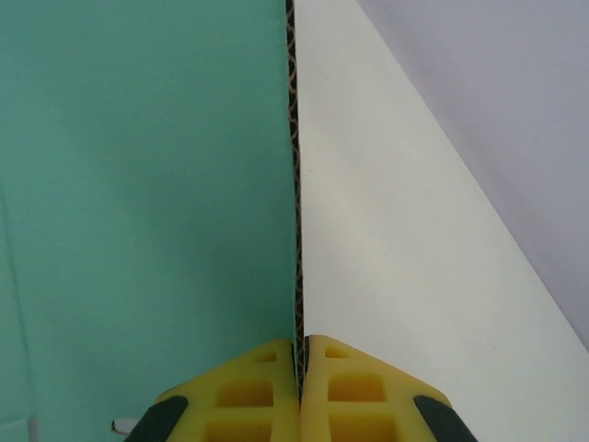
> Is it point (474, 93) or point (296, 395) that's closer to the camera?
point (296, 395)
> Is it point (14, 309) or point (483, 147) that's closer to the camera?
point (14, 309)
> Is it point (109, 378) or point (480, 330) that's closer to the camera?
point (109, 378)
